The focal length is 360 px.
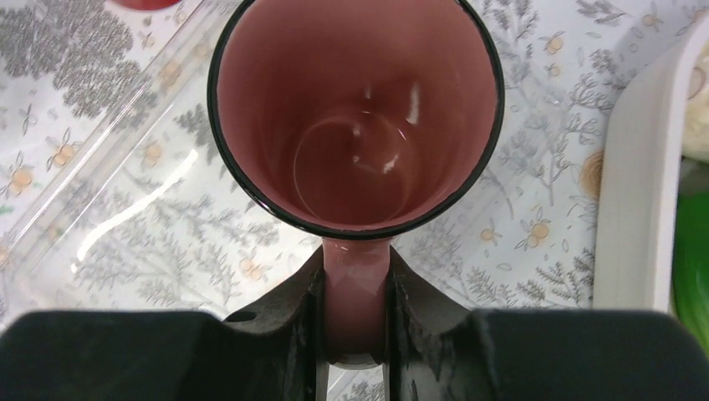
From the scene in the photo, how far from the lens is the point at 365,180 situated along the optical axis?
0.530ft

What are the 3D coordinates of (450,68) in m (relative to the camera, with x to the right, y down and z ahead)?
(0.031, -0.046, 0.122)

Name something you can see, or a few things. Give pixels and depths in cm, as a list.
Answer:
- empty mug (355, 125): 16.1 cm

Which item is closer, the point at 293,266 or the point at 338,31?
the point at 338,31

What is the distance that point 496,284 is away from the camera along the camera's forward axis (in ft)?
0.92

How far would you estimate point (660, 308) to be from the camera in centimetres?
20.1

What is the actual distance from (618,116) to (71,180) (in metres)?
0.39

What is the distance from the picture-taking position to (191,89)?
0.843 ft

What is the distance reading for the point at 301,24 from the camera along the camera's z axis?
0.374 feet

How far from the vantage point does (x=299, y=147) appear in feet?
0.52

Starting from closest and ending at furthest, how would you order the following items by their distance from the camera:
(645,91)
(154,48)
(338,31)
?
(338,31), (645,91), (154,48)

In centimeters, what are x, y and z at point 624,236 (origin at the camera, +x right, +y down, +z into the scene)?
(17.4, 2.1, 23.4)

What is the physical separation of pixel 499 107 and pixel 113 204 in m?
0.27

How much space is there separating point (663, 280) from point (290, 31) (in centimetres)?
23.2

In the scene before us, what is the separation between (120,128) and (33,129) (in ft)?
0.20

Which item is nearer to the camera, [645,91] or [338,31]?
[338,31]

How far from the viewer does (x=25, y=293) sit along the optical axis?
26.1 centimetres

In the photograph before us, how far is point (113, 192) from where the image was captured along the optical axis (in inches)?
10.21
